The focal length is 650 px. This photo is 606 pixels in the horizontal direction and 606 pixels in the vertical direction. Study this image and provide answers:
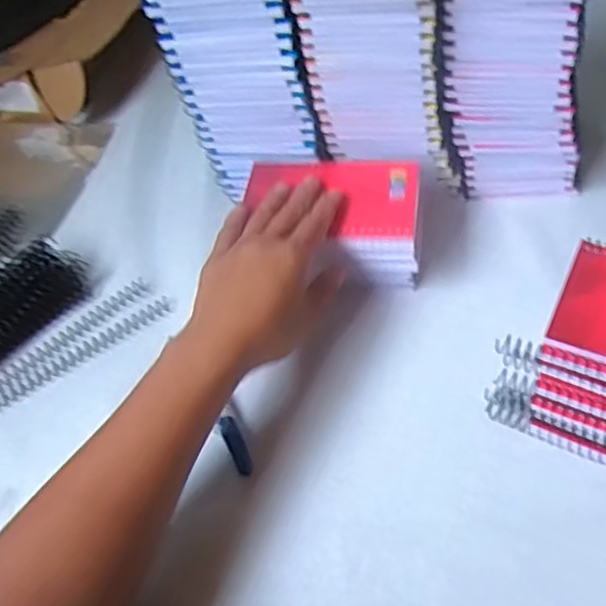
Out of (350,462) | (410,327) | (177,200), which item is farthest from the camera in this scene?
(177,200)

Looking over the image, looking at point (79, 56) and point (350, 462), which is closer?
point (350, 462)

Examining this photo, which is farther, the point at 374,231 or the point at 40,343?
the point at 40,343

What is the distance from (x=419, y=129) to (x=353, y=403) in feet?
0.679

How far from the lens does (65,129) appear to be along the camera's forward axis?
2.282 ft

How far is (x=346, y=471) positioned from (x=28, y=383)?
0.244 metres

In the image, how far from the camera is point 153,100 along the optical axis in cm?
69.4

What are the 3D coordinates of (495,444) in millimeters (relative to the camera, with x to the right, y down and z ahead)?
(122, 89, 400)

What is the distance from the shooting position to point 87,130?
0.709 metres

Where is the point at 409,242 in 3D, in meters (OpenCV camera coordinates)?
(0.075, -0.043, 0.442)

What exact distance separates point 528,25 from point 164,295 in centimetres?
33.3

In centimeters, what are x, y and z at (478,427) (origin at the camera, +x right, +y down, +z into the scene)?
(11.3, 8.0, 40.8)

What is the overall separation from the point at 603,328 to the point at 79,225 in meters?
0.447

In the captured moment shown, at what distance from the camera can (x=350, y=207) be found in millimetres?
463

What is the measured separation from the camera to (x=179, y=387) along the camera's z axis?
370mm

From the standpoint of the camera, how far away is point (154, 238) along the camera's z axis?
0.558 m

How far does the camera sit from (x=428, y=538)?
37.7 centimetres

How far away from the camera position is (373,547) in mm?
380

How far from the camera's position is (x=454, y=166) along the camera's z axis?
1.656ft

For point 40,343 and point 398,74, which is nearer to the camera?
point 398,74

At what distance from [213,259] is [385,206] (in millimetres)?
127

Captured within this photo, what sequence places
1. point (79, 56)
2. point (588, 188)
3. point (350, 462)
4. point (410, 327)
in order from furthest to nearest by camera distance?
point (79, 56) → point (588, 188) → point (410, 327) → point (350, 462)

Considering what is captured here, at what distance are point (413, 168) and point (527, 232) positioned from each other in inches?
4.20
